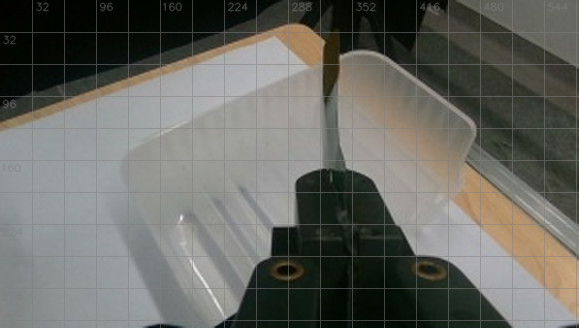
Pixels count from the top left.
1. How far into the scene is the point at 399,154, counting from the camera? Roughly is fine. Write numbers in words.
Three hundred fifty-one millimetres
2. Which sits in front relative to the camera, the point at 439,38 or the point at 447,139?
The point at 447,139
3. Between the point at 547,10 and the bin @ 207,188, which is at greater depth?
The point at 547,10
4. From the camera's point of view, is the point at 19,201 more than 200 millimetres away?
Yep
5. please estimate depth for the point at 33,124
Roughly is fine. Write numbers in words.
Four hundred thirty-three millimetres
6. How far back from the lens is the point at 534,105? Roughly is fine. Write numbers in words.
One thousand four hundred sixty-seven millimetres
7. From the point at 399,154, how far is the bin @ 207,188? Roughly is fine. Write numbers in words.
One hundred sixty-seven millimetres
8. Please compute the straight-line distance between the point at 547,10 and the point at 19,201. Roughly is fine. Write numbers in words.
One thousand seven hundred fifty-seven millimetres
